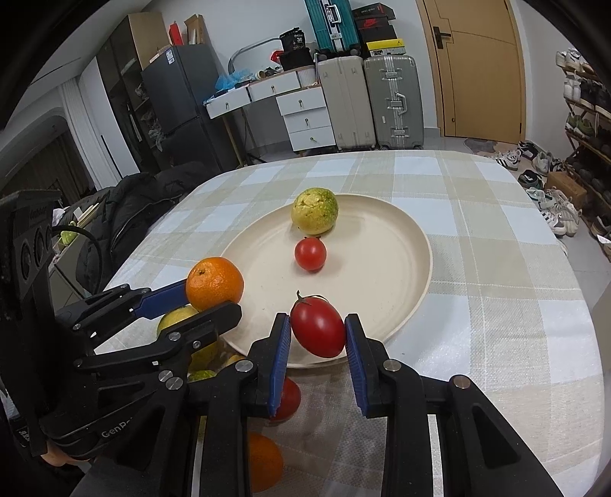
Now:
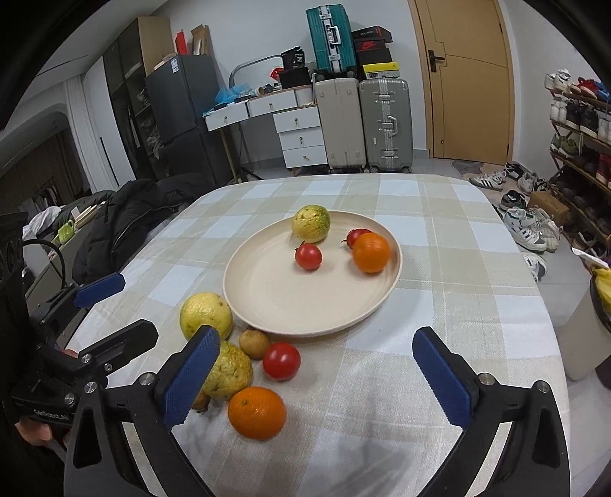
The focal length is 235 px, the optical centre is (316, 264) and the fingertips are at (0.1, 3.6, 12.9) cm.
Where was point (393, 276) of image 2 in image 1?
[423, 278]
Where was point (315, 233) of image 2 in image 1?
[319, 222]
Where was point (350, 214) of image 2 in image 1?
[362, 198]
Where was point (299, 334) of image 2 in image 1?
[300, 364]
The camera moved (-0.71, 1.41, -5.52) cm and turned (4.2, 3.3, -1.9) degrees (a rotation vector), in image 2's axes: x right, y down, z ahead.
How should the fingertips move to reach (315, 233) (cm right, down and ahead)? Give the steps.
Same point in image 1: (319, 222)
Lens distortion: small
Corrected for the turn = (319, 222) rotated by (-4.2, -3.3, 1.9) degrees = (307, 239)
Shift in x = 307 - 315 = -8 px, too small to triangulate
Depth by eye ≈ 28.7 cm
Right of the camera = (x - centre x) * depth / focal length = (315 - 316) * 28.7 / 235 = -0.1 cm
Down from the camera = (y - centre y) * depth / focal length = (233 - 264) * 28.7 / 235 = -3.8 cm
Offset = (right, down, depth) - fingertips = (-0.1, -3.8, 28.7) - (0.1, 3.6, 12.9) = (-0.2, -7.4, 15.8) cm
Between the fingers? no
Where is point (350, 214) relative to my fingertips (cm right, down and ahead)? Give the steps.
Same point in image 1: (362, 198)
Lens distortion: small
Corrected for the turn = (362, 198) rotated by (-4.2, -3.3, 1.9) degrees = (349, 218)
Shift in y = 218 - 214 = 4 px, too small to triangulate
Depth by eye ≈ 30.7 cm
Right of the camera ≈ 4.6 cm
Down from the camera ≈ -6.7 cm
Offset = (right, down, depth) - fingertips = (4.6, -6.7, 30.7) - (0.1, 3.6, 12.9) = (4.5, -10.3, 17.8) cm
Between the fingers? no
